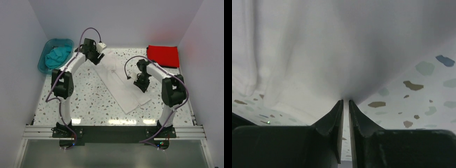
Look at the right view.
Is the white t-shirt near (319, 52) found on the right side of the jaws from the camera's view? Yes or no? No
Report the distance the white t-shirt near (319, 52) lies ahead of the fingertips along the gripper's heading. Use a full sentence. The white t-shirt near (319, 52) lies ahead of the gripper tips, along the gripper axis, by 12 mm.
